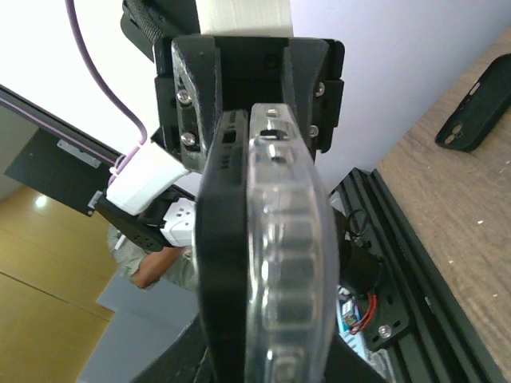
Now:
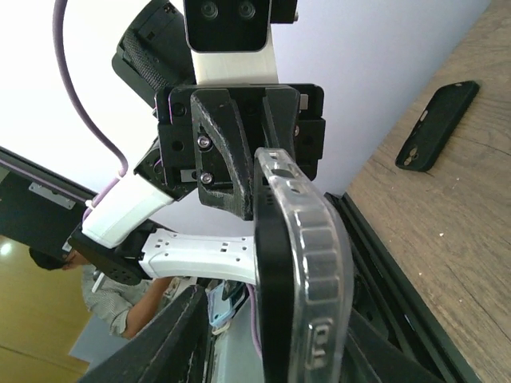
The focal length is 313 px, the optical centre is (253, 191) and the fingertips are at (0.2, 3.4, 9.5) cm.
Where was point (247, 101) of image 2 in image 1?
[268, 56]
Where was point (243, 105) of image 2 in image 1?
[262, 60]
